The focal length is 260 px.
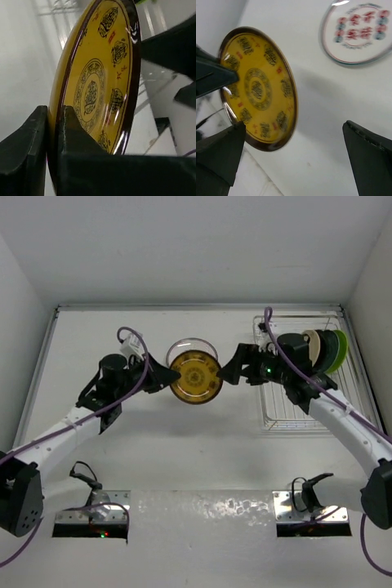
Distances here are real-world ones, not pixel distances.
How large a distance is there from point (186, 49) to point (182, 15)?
484 millimetres

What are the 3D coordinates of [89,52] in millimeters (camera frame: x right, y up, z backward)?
(-6, 29, -166)

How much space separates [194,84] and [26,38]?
0.284 meters

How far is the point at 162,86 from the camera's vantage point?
822 millimetres

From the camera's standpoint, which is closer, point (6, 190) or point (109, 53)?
point (6, 190)

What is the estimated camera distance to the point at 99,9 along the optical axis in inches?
6.10

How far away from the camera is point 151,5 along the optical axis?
74.4 cm

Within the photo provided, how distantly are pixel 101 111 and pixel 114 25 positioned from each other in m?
0.065

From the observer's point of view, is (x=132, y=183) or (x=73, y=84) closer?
(x=132, y=183)

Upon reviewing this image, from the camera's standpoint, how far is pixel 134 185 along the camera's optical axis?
33mm

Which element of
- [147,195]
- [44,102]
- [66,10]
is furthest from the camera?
[66,10]

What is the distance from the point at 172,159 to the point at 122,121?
0.199 m

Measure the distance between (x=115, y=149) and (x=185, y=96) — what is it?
0.071 m

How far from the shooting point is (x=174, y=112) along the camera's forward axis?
834 mm

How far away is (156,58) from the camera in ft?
0.957

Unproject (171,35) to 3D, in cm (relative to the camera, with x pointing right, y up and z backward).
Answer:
(7.6, 6.6, -28.3)

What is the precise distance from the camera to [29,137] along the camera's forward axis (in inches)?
3.71

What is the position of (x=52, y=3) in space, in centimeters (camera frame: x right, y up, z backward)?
(-8.3, 17.5, -47.2)

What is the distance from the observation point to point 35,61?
0.415m

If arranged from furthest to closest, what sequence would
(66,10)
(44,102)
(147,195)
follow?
(66,10), (44,102), (147,195)

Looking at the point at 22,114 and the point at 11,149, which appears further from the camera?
the point at 22,114

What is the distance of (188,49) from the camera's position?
29.6 cm

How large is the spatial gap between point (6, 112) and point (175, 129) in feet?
2.017
